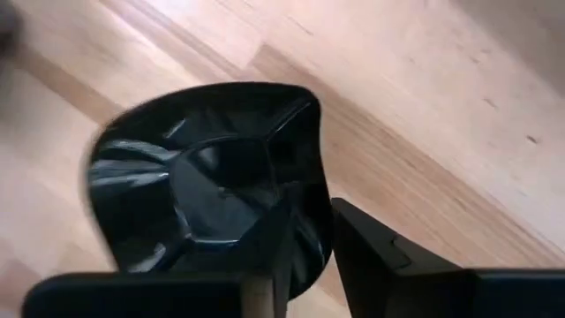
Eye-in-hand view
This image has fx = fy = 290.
**What's the camera's distance to the point at (335, 113)?**
Roughly 10 cm.

**What is the distance between the camera and the point at (83, 114)?**
Roughly 12 cm.

**Range to the point at (455, 148)?**
I'd estimate 10 cm.

